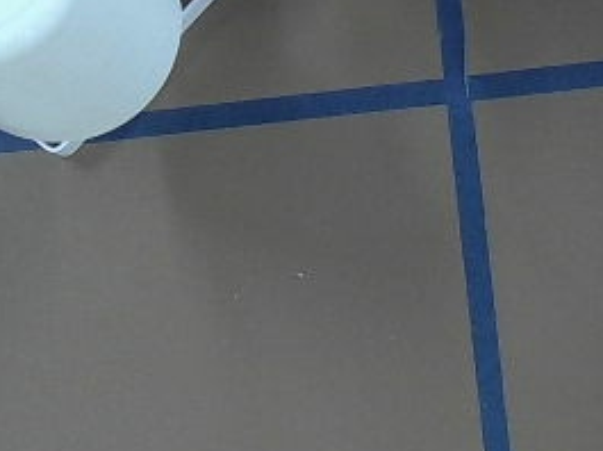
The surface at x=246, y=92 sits 412 millimetres from the camera.
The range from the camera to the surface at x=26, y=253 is 415 millimetres.
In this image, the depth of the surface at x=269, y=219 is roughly 409 millimetres.
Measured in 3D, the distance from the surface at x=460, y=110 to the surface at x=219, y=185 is 97 millimetres.
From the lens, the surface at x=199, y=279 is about 410 millimetres away.
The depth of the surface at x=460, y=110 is 405 millimetres.
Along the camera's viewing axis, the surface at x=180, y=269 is 410 millimetres out.
